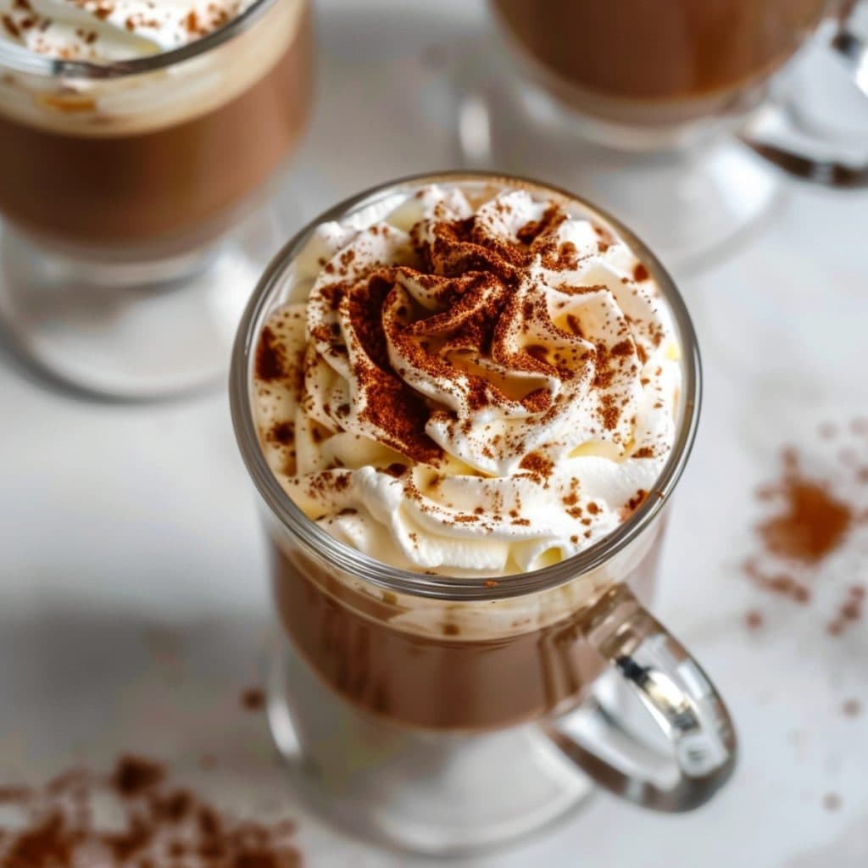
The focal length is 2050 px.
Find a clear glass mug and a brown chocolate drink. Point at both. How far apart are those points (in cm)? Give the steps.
Clear glass mug: pixel (480, 652), depth ≈ 36.2 cm
Brown chocolate drink: pixel (442, 659), depth ≈ 36.5 cm
Difference in the image plane ≈ 0.7 cm
Depth difference = 36.5 − 36.2 = 0.3 cm
Straight-line distance = √(difference in the image plane² + depth difference²) = √(0.7² + 0.3²) = 0.8 cm
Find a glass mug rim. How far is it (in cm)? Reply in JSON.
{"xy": [427, 580], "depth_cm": 33.6}
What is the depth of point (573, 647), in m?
0.375
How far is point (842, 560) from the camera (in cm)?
46.2
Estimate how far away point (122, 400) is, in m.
0.481
